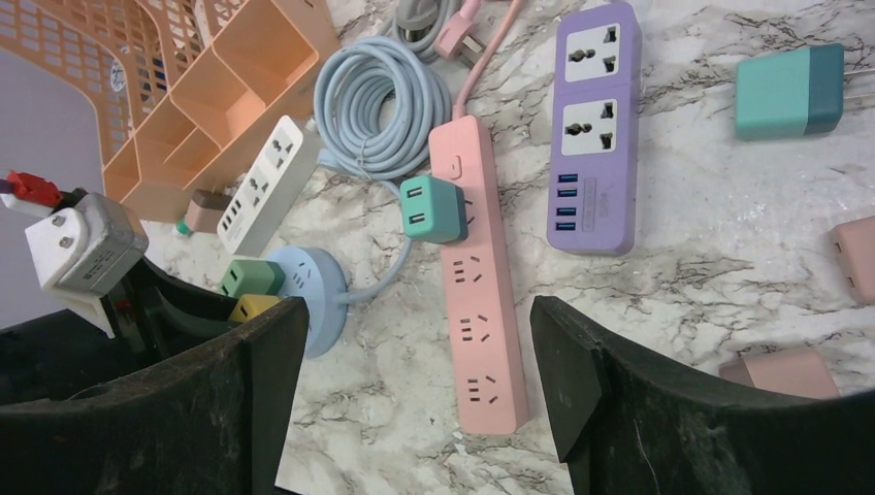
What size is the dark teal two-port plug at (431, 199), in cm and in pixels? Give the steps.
True size ≈ 4.5 cm
Edges: (429, 175), (437, 243)
Size in the image = √((437 − 429)² + (243 − 175)²) = 68 px
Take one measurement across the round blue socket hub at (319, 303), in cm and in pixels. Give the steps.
True size ≈ 9.8 cm
Edges: (294, 246), (336, 342)
Size in the image = √((336 − 294)² + (342 − 246)²) = 105 px
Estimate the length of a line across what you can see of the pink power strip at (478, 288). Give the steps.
True size ≈ 22.7 cm
Edges: (460, 118), (495, 433)
Size in the image = √((495 − 460)² + (433 − 118)²) = 317 px
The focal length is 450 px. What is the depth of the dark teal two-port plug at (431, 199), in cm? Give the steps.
Distance = focal length × true size / size in the image = 450 × 4.5 / 68 = 29.8 cm
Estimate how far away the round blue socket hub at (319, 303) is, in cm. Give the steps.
Distance = focal length × true size / size in the image = 450 × 9.8 / 105 = 42.0 cm
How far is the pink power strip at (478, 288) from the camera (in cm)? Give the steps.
Distance = focal length × true size / size in the image = 450 × 22.7 / 317 = 32.2 cm
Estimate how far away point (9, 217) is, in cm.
62.2
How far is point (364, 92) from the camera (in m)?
0.39
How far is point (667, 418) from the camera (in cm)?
6.5
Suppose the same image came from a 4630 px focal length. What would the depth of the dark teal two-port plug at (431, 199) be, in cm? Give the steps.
Distance = focal length × true size / size in the image = 4630 × 4.5 / 68 = 306.4 cm
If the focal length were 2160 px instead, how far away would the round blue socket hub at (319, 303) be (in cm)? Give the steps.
Distance = focal length × true size / size in the image = 2160 × 9.8 / 105 = 201.6 cm
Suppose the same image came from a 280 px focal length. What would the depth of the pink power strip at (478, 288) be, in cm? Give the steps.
Distance = focal length × true size / size in the image = 280 × 22.7 / 317 = 20.1 cm
